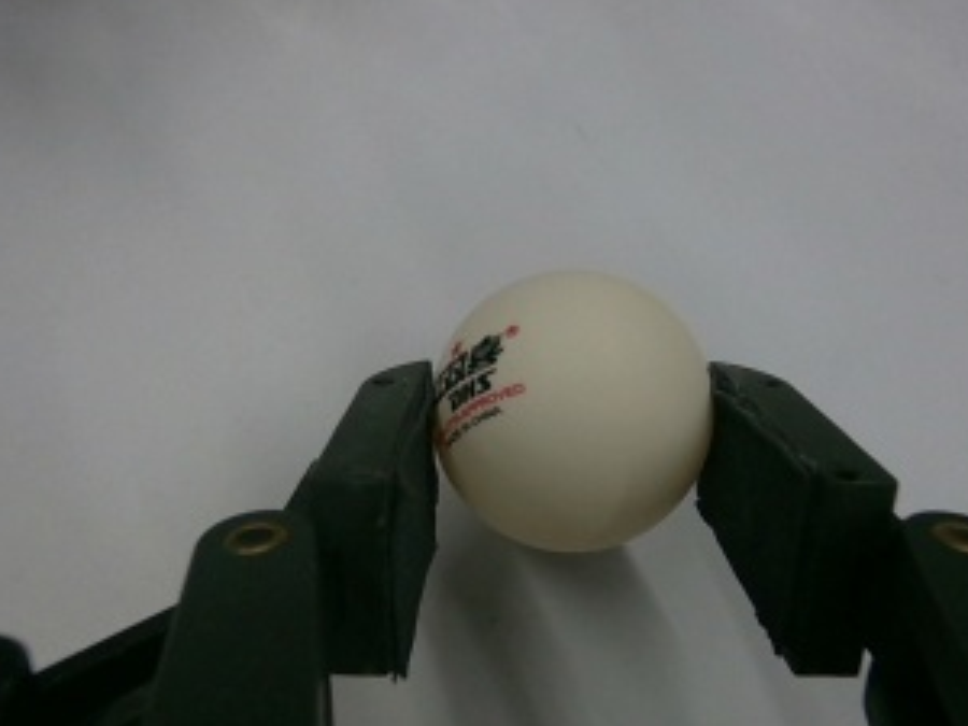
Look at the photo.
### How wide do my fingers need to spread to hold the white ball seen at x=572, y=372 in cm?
3.1 cm wide.

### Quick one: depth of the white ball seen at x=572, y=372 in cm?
Roughly 7.1 cm from the viewpoint.

